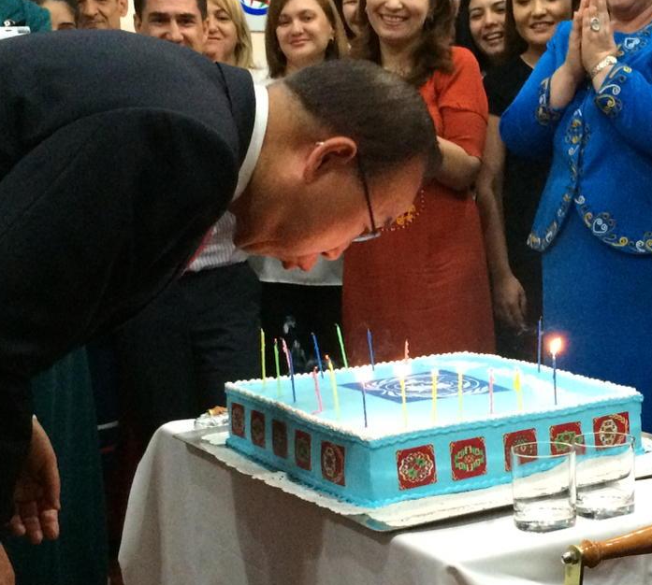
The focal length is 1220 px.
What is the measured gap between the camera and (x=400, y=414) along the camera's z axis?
163 centimetres

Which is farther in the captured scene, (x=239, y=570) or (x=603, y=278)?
(x=603, y=278)

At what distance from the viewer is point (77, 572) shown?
290 centimetres

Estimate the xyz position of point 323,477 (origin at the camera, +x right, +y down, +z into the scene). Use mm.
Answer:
(-4, 244, 1601)

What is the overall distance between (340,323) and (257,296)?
0.75 ft

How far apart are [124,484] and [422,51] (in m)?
1.57

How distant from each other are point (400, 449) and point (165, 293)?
1.69 meters

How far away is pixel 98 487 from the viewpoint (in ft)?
9.49

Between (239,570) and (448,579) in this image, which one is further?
(239,570)

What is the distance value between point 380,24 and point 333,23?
237 millimetres

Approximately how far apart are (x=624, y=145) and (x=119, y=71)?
1.54 meters

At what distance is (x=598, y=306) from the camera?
2.60 meters

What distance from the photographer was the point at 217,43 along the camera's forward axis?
360 cm

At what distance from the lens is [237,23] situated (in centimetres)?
363

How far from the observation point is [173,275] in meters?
1.36

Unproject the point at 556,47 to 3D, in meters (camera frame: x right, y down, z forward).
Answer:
(0.52, -0.55, 2.78)

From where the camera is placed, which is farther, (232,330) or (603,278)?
(232,330)

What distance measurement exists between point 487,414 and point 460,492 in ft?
0.40

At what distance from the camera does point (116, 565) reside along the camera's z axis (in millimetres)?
3660

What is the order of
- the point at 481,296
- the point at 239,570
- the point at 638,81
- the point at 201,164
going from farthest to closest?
1. the point at 481,296
2. the point at 638,81
3. the point at 239,570
4. the point at 201,164

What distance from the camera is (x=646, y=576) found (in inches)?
56.8

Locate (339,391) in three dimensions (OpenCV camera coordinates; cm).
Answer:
(2, 15, 182)

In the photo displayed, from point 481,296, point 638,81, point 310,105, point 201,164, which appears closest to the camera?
point 201,164
